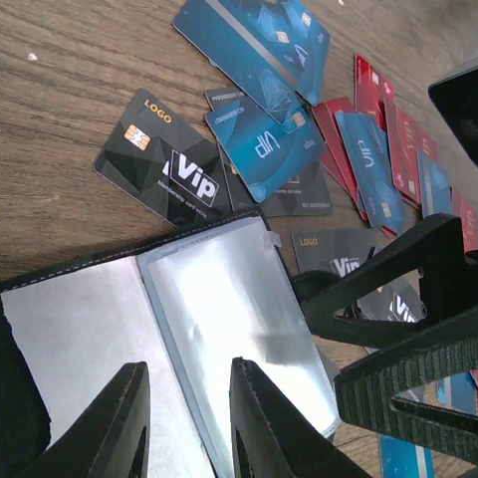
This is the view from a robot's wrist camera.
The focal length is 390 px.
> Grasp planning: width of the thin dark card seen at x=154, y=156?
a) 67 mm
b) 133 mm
a
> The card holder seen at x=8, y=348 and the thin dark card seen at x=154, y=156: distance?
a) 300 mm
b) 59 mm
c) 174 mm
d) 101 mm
d
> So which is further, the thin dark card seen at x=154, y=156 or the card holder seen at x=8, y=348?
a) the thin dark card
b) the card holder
a
